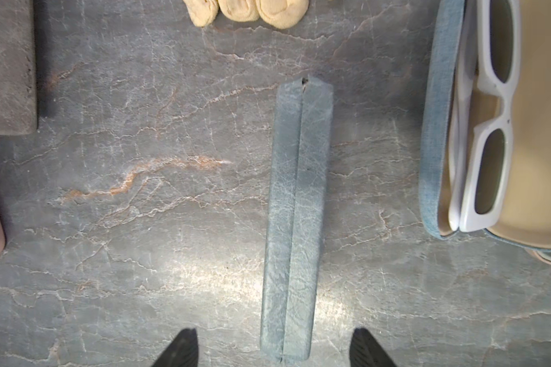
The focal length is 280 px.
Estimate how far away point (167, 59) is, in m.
0.232
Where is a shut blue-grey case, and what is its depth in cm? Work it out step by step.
Position in the image: (294, 213)
Edges: (284, 360), (306, 76)
Size in the image = sqrt((306 - 284)**2 + (360 - 76)**2) = 285 px
Physical size ~ 16.1 cm
Distance = focal length * physical size / size in the image = 280 * 16.1 / 285 = 15.8 cm
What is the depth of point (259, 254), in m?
0.238
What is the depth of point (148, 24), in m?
0.232
